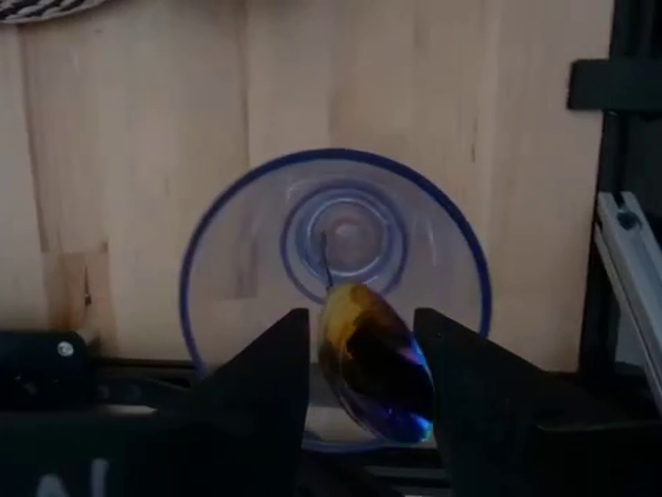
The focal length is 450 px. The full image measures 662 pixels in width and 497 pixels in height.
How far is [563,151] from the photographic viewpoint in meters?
0.252

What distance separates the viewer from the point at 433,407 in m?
0.090

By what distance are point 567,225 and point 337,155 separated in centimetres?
13.9

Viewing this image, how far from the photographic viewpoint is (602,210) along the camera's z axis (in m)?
0.251

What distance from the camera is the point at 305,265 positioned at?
0.885 ft

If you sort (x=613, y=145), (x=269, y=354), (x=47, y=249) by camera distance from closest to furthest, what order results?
(x=269, y=354)
(x=613, y=145)
(x=47, y=249)

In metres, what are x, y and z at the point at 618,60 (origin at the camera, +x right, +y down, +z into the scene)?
(0.153, -0.100, 0.238)

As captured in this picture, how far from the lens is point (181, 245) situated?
272 millimetres

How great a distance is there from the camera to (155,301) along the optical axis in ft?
0.914

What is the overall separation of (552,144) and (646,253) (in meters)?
0.075

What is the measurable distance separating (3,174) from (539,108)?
12.62 inches

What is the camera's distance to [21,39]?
258 millimetres

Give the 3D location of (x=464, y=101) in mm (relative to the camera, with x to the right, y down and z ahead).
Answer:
(74, -82, 250)

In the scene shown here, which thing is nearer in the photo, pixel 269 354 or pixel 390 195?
pixel 269 354

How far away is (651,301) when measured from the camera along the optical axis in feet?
0.703

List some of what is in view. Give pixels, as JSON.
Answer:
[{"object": "blue spoon", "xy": [373, 362]}]

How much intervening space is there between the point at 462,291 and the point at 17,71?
0.294m

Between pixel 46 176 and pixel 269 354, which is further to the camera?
pixel 46 176
